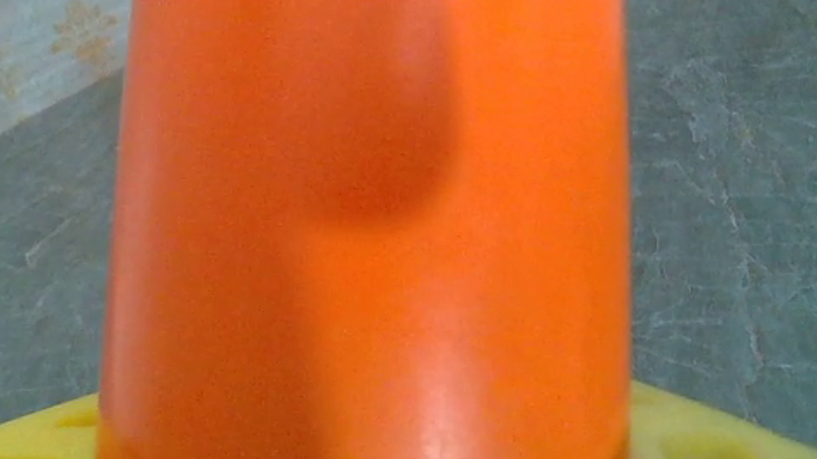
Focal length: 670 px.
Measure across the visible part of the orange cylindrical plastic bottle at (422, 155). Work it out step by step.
Real size ~ 4.7 cm
Endpoints: (120, 155), (626, 155)
Size in the image = 626 - 120 = 506 px
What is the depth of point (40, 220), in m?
0.37
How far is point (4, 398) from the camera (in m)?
0.27
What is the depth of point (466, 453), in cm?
5.1
